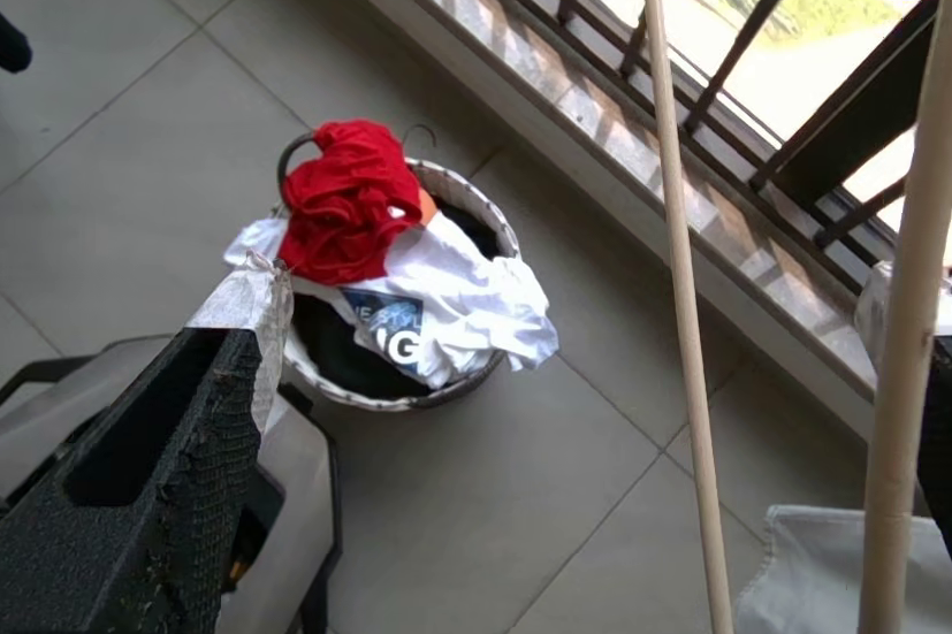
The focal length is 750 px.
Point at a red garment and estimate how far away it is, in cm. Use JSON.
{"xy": [350, 195], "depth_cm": 97.3}
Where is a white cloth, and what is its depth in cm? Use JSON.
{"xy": [470, 300], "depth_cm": 100.4}
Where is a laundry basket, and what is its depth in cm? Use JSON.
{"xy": [470, 208], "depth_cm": 109.3}
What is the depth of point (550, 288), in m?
1.382
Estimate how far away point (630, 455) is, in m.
1.319
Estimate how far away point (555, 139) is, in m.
1.267
